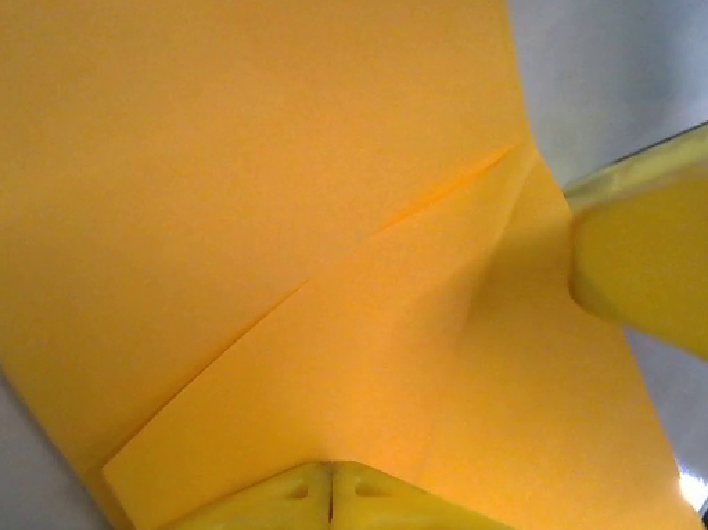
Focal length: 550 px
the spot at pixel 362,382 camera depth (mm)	92
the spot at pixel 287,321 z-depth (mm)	81
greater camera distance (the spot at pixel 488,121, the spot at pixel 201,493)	spot at pixel 488,121
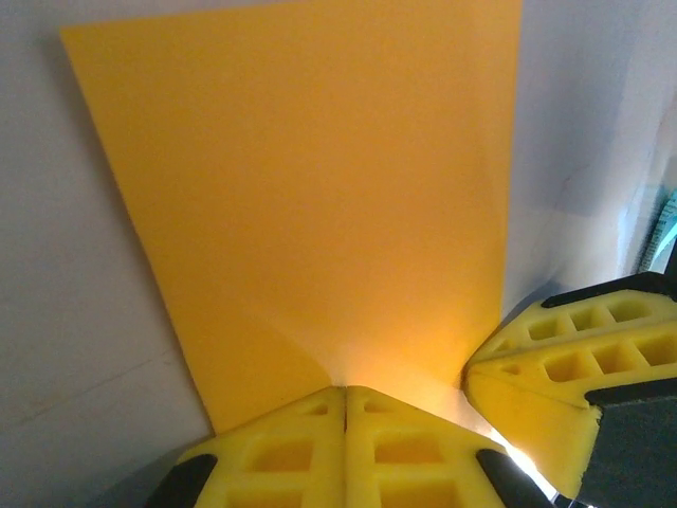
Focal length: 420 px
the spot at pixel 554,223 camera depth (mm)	154
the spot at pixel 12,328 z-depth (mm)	48
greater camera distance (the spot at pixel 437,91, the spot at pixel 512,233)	spot at pixel 512,233
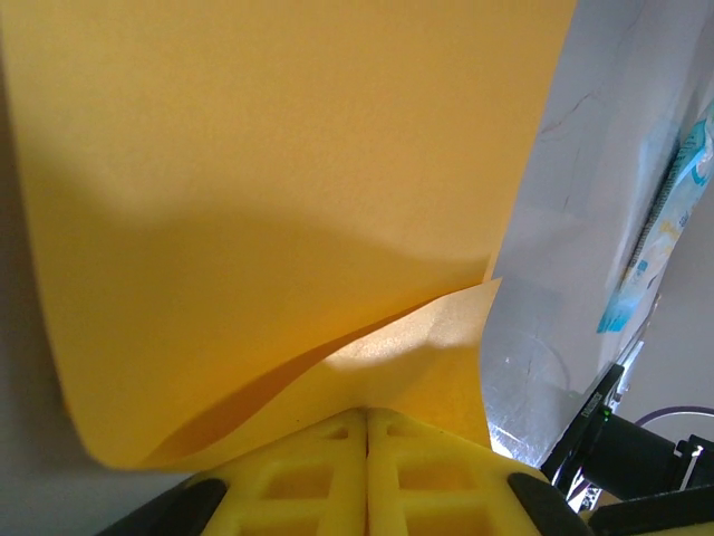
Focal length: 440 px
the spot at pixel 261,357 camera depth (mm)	67
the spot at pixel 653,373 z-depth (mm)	619
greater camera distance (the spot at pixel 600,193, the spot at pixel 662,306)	spot at pixel 662,306
